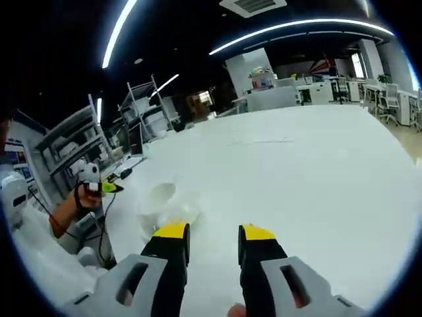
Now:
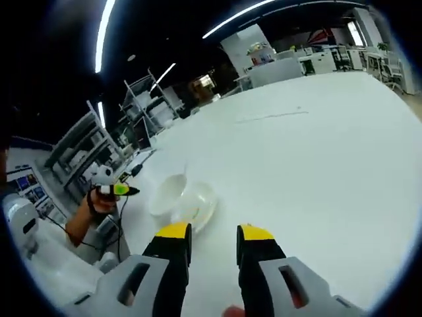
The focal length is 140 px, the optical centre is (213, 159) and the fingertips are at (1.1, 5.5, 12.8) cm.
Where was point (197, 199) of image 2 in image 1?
[181, 209]
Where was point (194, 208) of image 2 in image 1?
[177, 218]
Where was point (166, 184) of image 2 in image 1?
[155, 190]
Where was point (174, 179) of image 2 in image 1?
[163, 186]
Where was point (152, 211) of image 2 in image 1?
[140, 211]
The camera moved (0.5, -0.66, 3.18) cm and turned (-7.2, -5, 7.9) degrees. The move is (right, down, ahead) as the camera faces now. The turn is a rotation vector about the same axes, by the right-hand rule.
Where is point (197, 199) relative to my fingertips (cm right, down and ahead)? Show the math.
Match in image 1: (181, 209)
Lens distortion: small
With the camera's turn undone = (181, 209) rotated by (7.2, 5, -7.9) degrees = (200, 192)
Disparity in y = 192 - 199 = -7 px, too small to triangulate
Depth by eye ≈ 28.0 cm
Right of the camera ≈ -3.4 cm
Down from the camera ≈ 8.2 cm
Offset = (right, down, depth) - fingertips = (-3.4, 8.2, 28.0) - (1.1, 5.5, 12.8) = (-4.5, 2.7, 15.2) cm
Would closing now pinch that exact spot? no
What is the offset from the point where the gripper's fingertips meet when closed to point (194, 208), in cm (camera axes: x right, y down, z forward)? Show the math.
Match in image 1: (177, 218)
Lens distortion: too large to triangulate
Depth by eye ≈ 25.9 cm
Right of the camera ≈ -3.7 cm
Down from the camera ≈ 9.5 cm
Offset = (right, down, depth) - fingertips = (-3.7, 9.5, 25.9) - (1.1, 5.5, 12.8) = (-4.8, 4.0, 13.1) cm
Would closing now pinch that exact spot? no
